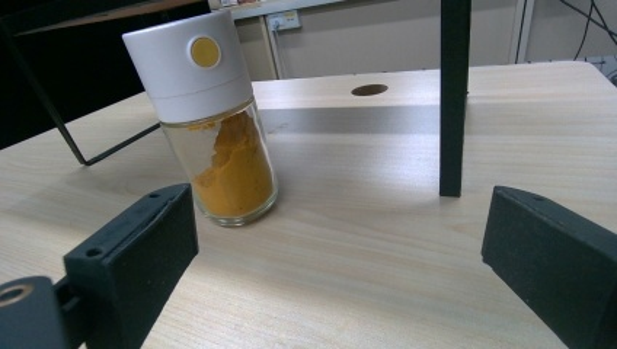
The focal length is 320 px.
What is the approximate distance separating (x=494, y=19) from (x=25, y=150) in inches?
57.34

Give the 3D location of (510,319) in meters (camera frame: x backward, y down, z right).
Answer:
(-0.118, 0.055, 0.076)

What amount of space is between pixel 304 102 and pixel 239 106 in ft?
0.717

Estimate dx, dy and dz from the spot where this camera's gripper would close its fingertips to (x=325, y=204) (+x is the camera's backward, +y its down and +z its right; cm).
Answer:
(-8.6, 1.2, 0.2)

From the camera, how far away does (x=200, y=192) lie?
0.612ft

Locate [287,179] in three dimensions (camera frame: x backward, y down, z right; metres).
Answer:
(-0.232, 0.004, -0.015)

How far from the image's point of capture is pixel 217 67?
0.152m

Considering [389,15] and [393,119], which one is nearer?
[393,119]

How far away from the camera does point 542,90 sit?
0.295m

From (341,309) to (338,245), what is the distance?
3.8cm

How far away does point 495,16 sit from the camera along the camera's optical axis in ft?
3.941

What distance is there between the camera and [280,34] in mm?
1509

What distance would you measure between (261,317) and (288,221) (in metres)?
0.063

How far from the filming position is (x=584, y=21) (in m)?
1.115

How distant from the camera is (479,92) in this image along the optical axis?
315 millimetres

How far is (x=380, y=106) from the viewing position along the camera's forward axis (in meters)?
0.326

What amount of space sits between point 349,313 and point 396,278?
0.027 meters

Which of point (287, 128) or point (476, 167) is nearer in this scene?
point (476, 167)

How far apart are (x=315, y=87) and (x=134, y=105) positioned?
1.001ft

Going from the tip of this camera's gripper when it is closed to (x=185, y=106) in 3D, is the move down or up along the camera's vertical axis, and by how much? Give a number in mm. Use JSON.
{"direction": "up", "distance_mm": 40}

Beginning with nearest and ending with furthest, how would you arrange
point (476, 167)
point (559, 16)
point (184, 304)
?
point (184, 304) < point (476, 167) < point (559, 16)

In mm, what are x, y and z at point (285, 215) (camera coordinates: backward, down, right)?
(-195, 26, -14)

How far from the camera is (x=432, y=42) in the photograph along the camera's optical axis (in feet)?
4.323

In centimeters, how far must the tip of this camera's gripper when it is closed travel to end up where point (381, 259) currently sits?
6.0

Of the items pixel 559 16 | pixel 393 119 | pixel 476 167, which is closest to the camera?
pixel 476 167

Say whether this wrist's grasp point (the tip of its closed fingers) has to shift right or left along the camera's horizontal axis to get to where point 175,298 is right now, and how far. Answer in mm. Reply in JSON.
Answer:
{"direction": "left", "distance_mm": 73}
